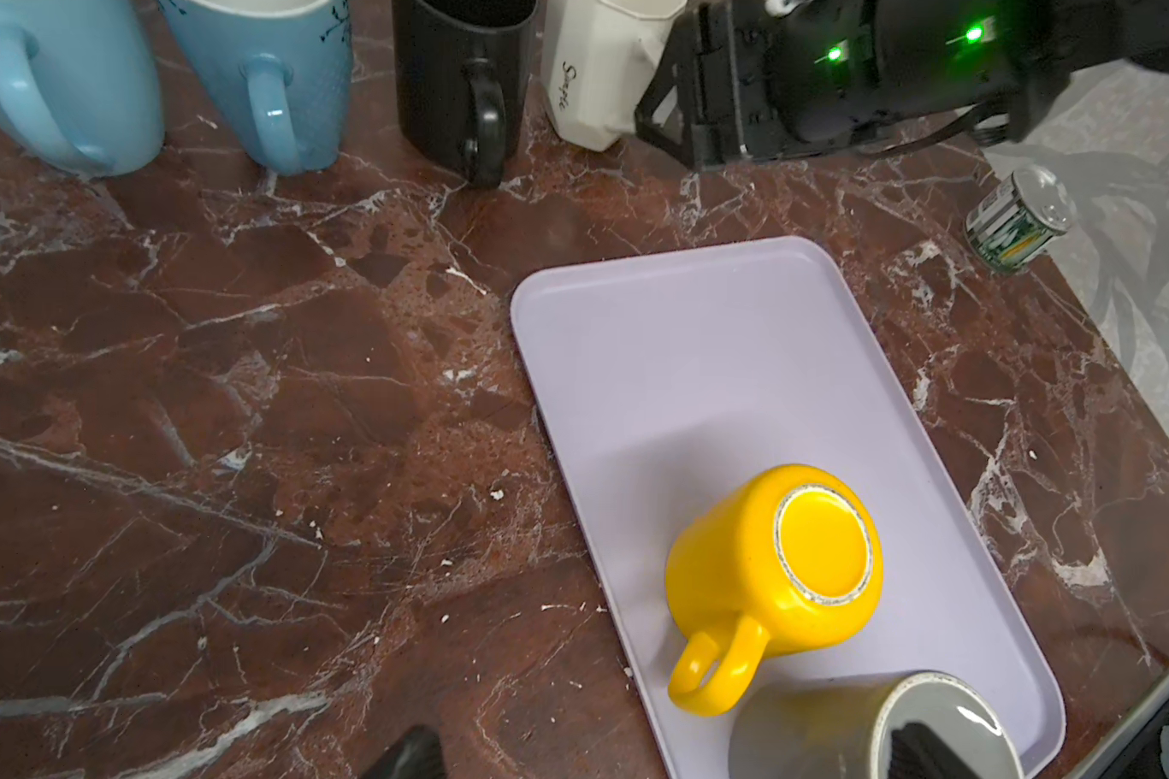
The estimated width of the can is 6.4 centimetres.
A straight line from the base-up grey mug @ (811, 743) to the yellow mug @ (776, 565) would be 7.3 centimetres long.
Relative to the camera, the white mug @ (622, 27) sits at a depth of 34.3 centimetres.
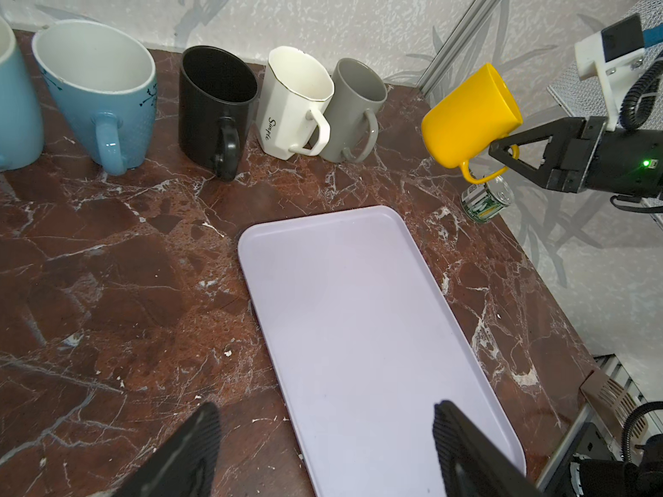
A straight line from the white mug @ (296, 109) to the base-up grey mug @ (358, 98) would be 9.2 centimetres long.
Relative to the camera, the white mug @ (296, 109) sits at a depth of 33.7 centimetres.
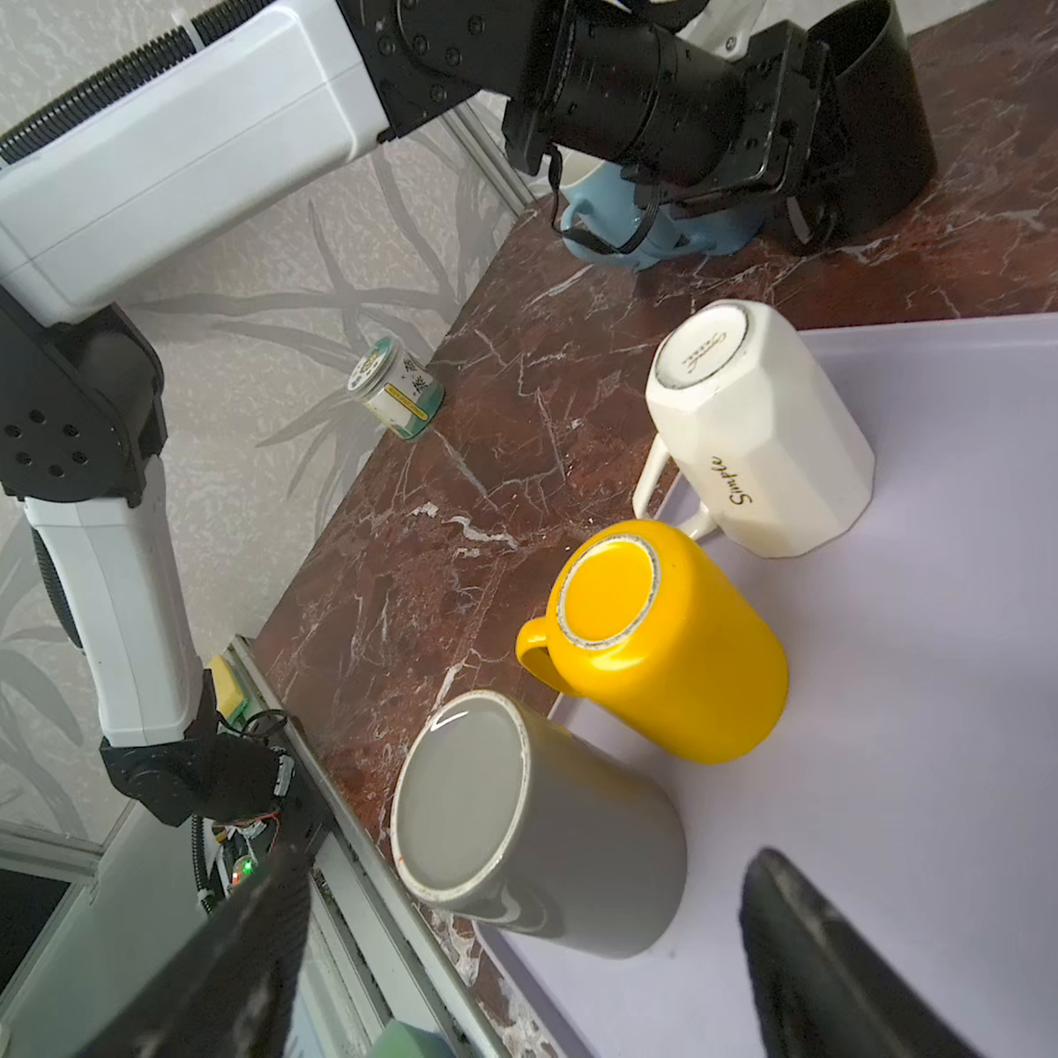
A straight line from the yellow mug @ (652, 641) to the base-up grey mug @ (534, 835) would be 7.9 centimetres long.
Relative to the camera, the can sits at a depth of 68.9 centimetres.
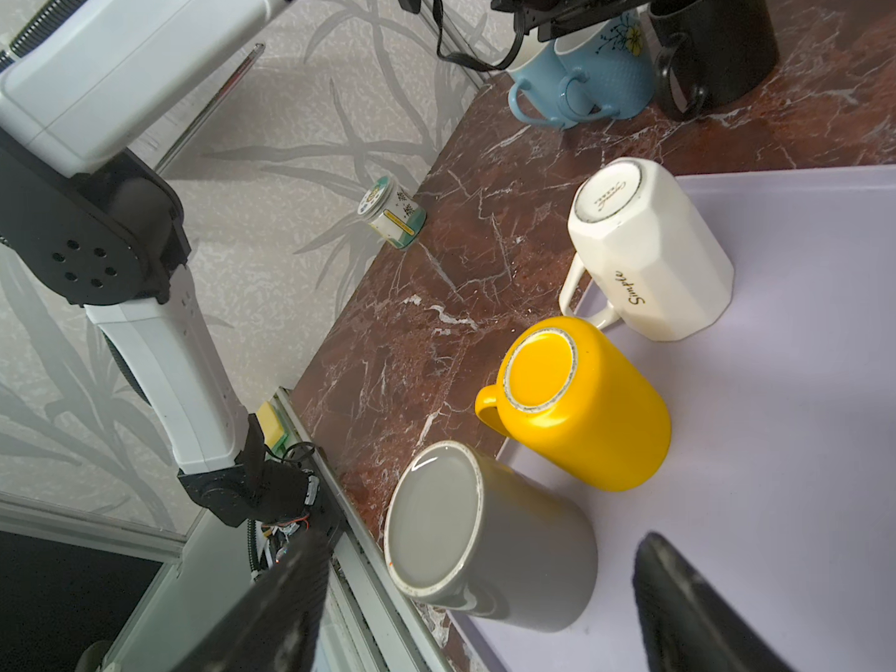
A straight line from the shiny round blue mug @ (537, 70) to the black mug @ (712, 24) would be 19.7 centimetres long.
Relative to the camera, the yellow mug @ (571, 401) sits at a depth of 22.6 centimetres.
